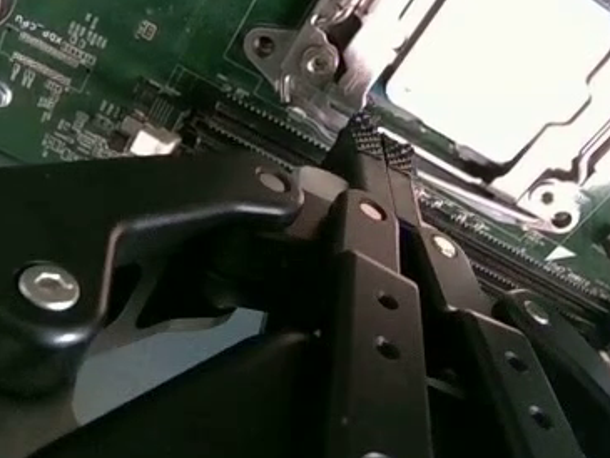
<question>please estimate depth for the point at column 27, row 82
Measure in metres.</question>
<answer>0.165</answer>
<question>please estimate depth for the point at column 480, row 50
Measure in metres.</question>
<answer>0.148</answer>
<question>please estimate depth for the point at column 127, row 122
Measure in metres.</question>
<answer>0.167</answer>
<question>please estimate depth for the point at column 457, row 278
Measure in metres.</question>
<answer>0.116</answer>
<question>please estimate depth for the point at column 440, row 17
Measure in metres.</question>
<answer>0.144</answer>
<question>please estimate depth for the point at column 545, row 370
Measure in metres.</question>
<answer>0.106</answer>
